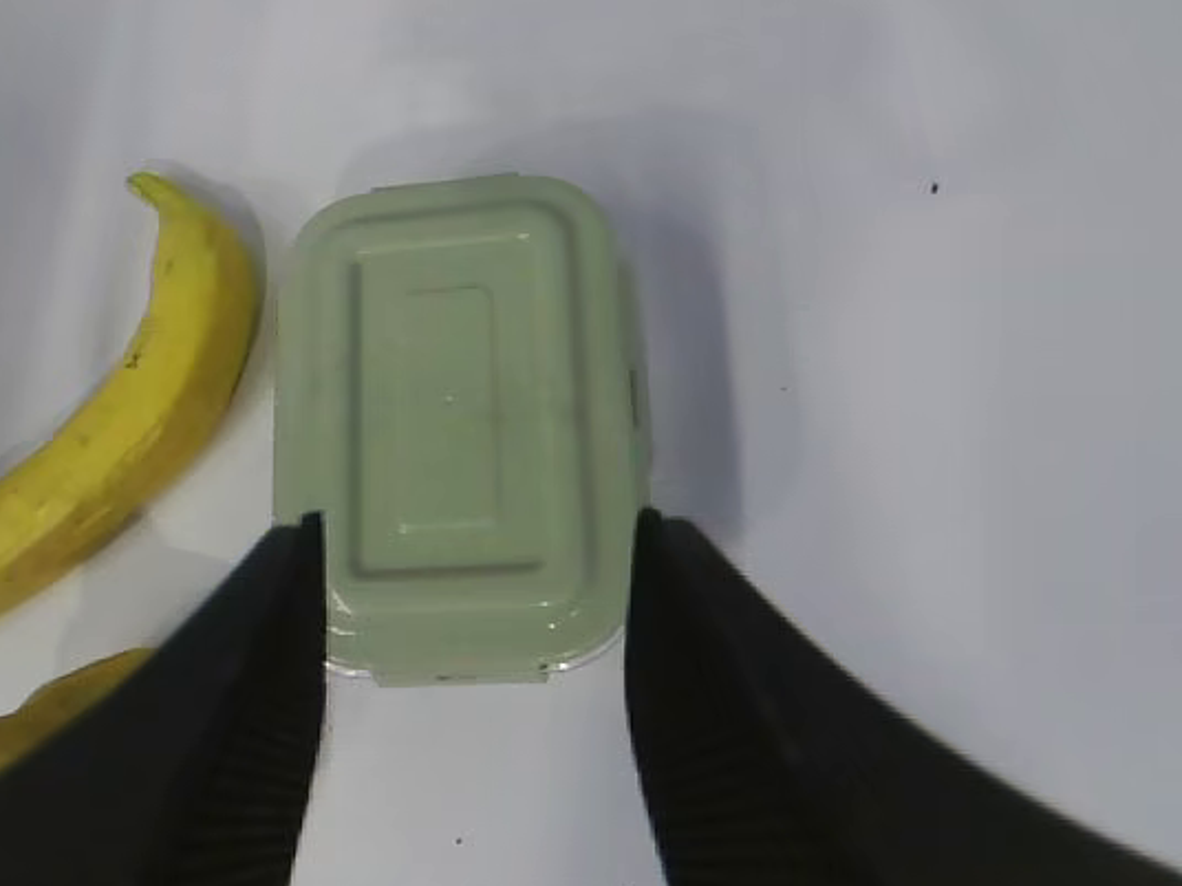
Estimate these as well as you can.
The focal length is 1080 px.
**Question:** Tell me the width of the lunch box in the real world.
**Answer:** ~10.7 cm

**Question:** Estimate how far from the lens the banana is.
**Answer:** ~34.6 cm

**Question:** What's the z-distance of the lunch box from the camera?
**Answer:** ~30.4 cm

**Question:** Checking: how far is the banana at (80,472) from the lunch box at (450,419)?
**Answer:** ~12.8 cm

